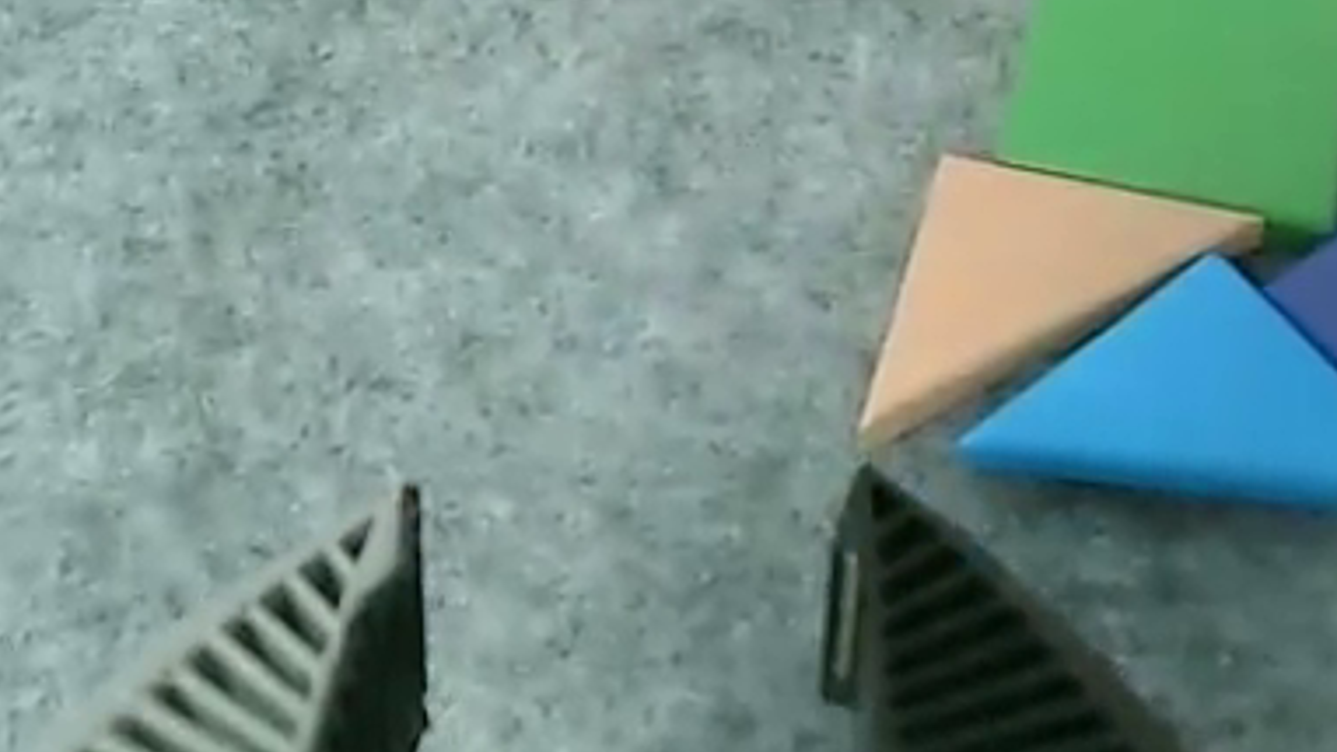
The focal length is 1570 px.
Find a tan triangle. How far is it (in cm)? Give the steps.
Location: (1030, 278)
Edge pixels: (960, 156), (1067, 344)
Size in the image = sqrt((1067 - 960)^2 + (344 - 156)^2) = 216 px
Physical size ≈ 2.3 cm
Distance from the camera = focal length * physical size / size in the image = 1570 * 2.3 / 216 = 16.7 cm
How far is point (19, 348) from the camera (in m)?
0.195
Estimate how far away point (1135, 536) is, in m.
0.156
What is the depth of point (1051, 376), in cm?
15.3
